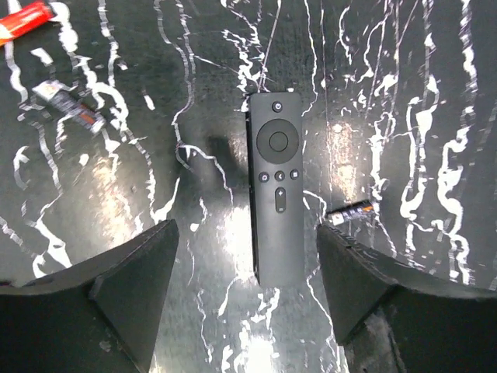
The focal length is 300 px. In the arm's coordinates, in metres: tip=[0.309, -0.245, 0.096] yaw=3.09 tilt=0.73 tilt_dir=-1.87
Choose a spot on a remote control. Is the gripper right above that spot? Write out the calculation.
Remote control: at (275, 123)
Spot straight below the gripper: (222, 196)
Offset right in the picture ≈ 0.037 m
Offset up in the picture ≈ 0.055 m
Picture right, in the arm's axes = (cos(yaw), sin(yaw)) = (cos(3.09), sin(3.09)) = (-0.999, 0.052)
Picture up, in the arm's axes = (-sin(yaw), cos(yaw)) = (-0.052, -0.999)
Move = offset right · picture right + offset up · picture up = 0.037 · (-0.999, 0.052) + 0.055 · (-0.052, -0.999) = (-0.040, -0.053) m
Goal = tip + move = (0.309, -0.245) + (-0.040, -0.053) = (0.269, -0.298) m
Length of the move = √((-0.040)² + (-0.053)²) = 0.066 m
Lined up (within 0.02 m)? 0.066 ≥ 0.02, so no
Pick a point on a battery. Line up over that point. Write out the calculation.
Battery: at (50, 91)
Spot straight below the gripper: (222, 196)
Offset right in the picture ≈ -0.109 m
Offset up in the picture ≈ 0.071 m
Picture right, in the arm's axes = (cos(yaw), sin(yaw)) = (cos(3.09), sin(3.09)) = (-0.999, 0.052)
Picture up, in the arm's axes = (-sin(yaw), cos(yaw)) = (-0.052, -0.999)
Move = offset right · picture right + offset up · picture up = -0.109 · (-0.999, 0.052) + 0.071 · (-0.052, -0.999) = (0.105, -0.077) m
Goal = tip + move = (0.309, -0.245) + (0.105, -0.077) = (0.414, -0.322) m
Length of the move = √(0.105² + (-0.077)²) = 0.130 m
Lined up before the move (within 0.02 m)? 0.130 ≥ 0.02, so no
